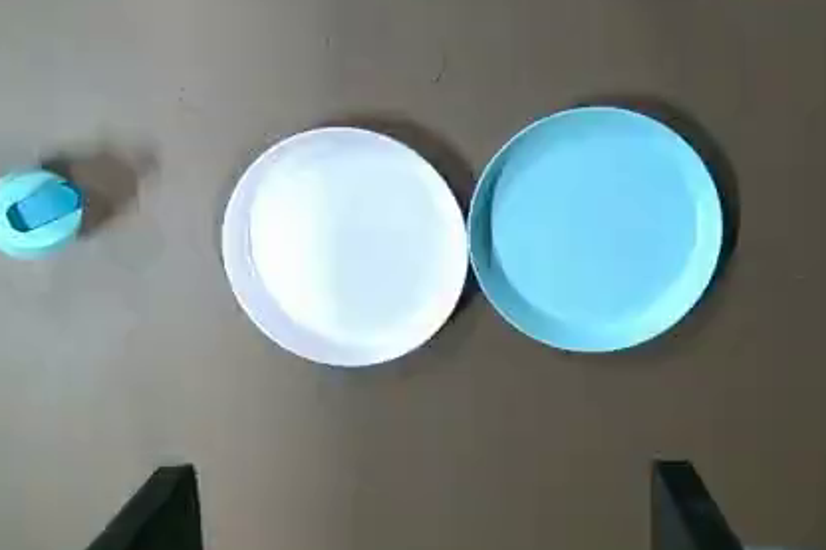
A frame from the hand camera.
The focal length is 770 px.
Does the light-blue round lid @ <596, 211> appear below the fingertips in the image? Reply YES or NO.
NO.
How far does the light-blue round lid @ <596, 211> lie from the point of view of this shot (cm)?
56.9 cm.
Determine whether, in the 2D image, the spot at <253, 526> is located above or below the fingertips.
Below.
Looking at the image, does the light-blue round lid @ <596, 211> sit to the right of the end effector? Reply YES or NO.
YES.
